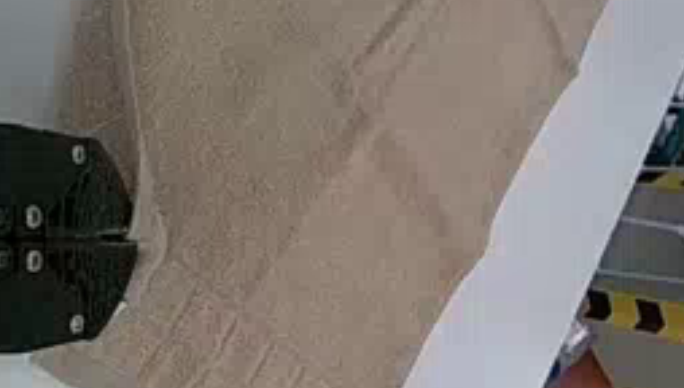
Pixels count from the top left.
[request] Which of point x=9, y=71 or point x=574, y=268 is the shorter distance from the camera?
[reply] point x=9, y=71
[request] What depth would a depth sensor at the camera report for point x=249, y=381 (inches)?
[reply] 12.3
[request] Of point x=661, y=249 and point x=370, y=133, is the latter farther from the camera?
[reply] no
